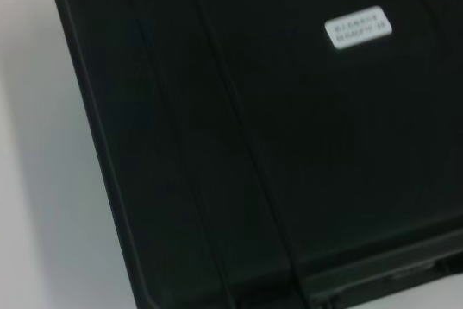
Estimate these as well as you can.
What would a ruler say the label is, lengthwise, in meters?
0.028
How far is the label from where the picture was taken, in meters?
0.249
